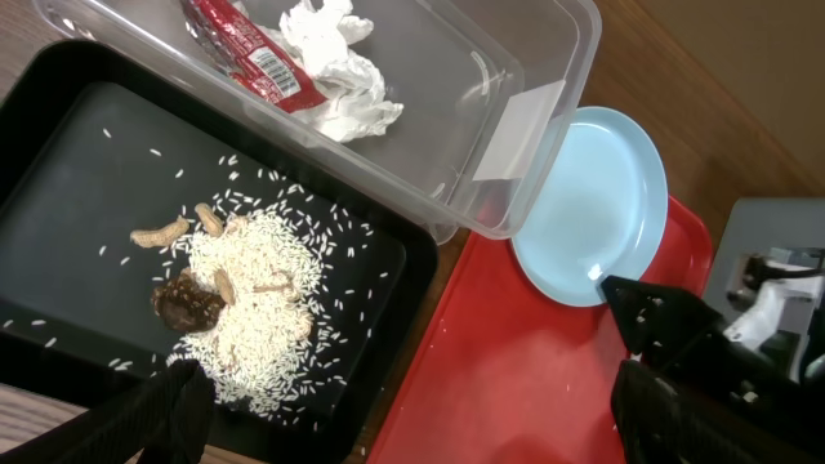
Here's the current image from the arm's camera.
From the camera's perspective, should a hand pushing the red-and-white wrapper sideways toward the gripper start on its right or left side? Left
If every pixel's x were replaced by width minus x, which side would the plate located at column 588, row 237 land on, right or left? Left
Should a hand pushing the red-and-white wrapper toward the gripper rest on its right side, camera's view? No
